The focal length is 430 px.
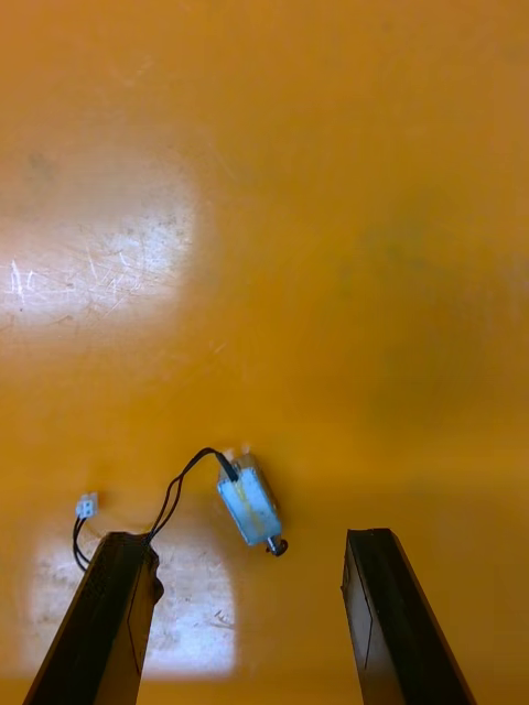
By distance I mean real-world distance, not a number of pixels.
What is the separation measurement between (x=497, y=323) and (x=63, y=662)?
0.400ft

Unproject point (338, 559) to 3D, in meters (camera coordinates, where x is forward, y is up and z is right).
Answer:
(0.127, -0.064, 0.025)

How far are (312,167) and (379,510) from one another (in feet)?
0.319

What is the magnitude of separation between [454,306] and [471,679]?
115mm

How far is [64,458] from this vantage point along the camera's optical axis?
0.125m

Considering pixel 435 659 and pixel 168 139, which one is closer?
pixel 435 659

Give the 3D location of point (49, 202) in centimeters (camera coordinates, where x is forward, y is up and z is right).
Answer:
(11.4, 3.7, -5.5)

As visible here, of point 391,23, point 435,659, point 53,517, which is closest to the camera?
point 435,659

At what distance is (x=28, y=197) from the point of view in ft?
0.375

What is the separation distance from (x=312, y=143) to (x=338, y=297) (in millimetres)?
41

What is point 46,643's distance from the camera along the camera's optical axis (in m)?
0.134

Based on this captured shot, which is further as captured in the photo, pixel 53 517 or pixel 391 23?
pixel 53 517

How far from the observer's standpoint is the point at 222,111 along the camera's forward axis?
0.111m

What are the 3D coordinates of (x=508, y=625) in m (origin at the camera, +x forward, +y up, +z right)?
(0.129, -0.085, 0.077)

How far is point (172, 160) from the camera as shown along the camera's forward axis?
113mm

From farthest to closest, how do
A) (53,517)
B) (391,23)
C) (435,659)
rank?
(53,517), (391,23), (435,659)

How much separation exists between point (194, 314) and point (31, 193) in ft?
0.176

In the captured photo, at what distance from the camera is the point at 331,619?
0.130 metres

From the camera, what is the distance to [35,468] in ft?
0.411

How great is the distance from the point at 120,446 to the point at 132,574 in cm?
4.3

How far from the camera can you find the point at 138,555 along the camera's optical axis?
0.092 metres

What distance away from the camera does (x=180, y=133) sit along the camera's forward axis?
0.366 ft

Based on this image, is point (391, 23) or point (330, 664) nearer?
point (391, 23)
